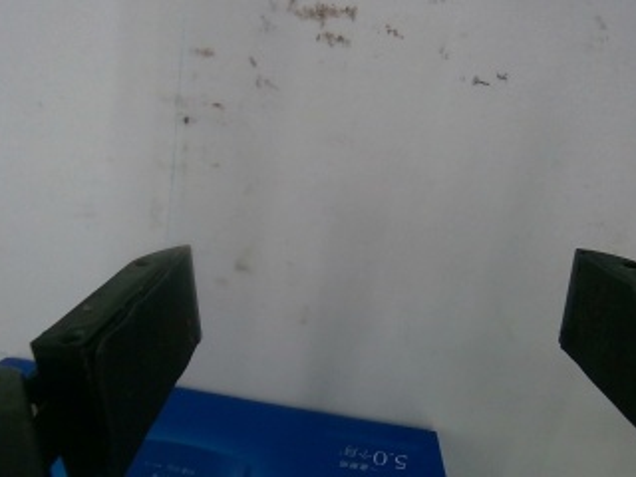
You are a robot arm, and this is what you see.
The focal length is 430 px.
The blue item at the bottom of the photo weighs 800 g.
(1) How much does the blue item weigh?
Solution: The blue item weighs 800 g.
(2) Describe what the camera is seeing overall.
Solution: The view looks onto a pale, whitish surface with brown and dark marks scattered on it, mostly toward the top. Dark gripper fingers reach in from the left and right sides. Part of a blue item with light printing on it shows along the bottom edge.
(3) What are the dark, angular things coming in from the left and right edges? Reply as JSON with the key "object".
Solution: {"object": "gripper fingers"}
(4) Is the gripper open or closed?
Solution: Open
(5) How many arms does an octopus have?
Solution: An octopus has eight arms.
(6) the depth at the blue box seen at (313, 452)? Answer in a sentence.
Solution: The blue box seen at (313, 452) sits about 0.210 m away.
